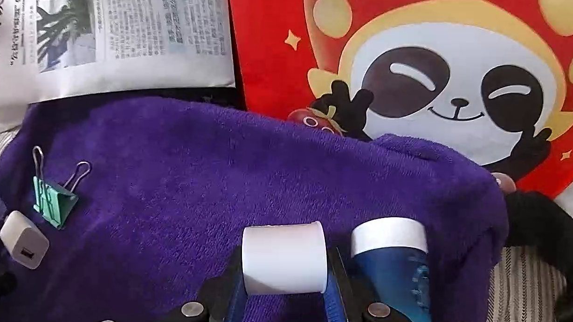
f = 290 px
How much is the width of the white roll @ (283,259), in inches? About 1.2 inches.
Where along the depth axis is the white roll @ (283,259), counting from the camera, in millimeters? About 99 millimeters.
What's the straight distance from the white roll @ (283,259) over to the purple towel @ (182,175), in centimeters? About 9.8 centimeters.
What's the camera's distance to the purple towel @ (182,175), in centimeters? About 16.7 centimeters.
